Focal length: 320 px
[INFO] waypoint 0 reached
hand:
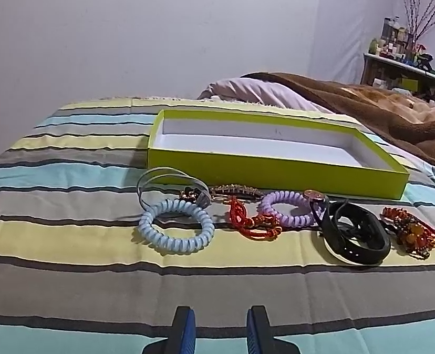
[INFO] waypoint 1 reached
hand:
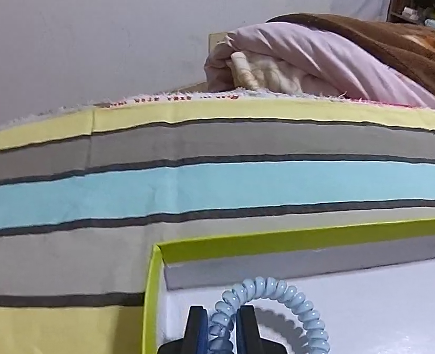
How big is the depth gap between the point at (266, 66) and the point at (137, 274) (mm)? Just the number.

391

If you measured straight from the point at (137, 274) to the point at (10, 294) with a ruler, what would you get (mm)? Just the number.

76

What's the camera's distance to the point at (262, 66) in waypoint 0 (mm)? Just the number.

1811

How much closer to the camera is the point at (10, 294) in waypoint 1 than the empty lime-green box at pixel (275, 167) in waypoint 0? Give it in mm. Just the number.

160

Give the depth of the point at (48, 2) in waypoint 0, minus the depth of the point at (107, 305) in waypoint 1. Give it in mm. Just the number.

903

